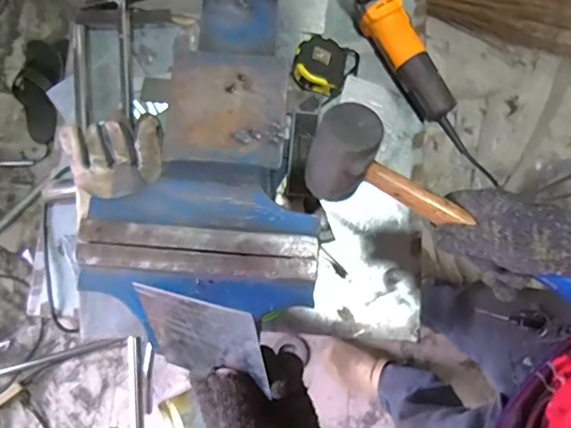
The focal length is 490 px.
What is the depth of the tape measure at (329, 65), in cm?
79.2
